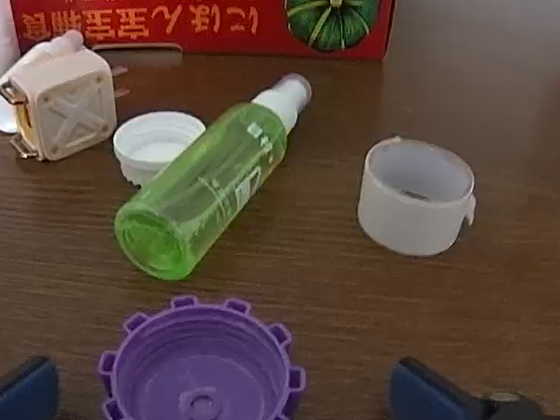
If the photo is rotated 90 degrees clockwise, which ends up farther left: the cream plug adapter or the green spray bottle located at column 206, row 181?
=> The green spray bottle
Would pushing the purple toothed cap located at column 202, row 396 to the right, as seen from the camera, move it toward the cream plug adapter?
=> No
In this photo, which way should my eyes move to go from the purple toothed cap located at column 202, row 396 to the cream plug adapter, left or right?
=> Left
